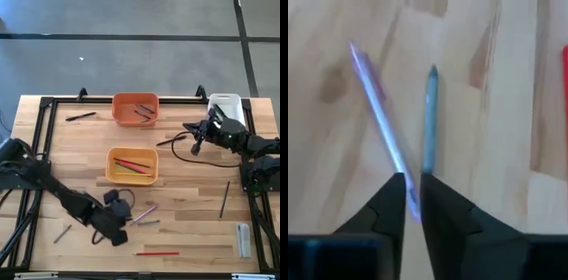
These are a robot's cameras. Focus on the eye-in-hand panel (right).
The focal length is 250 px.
Along the gripper's pointing direction, the pink pen @ [379, 124] lies ahead of the fingertips by 74 mm.
With respect to the gripper tips, the lateral displacement of the pink pen @ [379, 124] is 20 mm left.
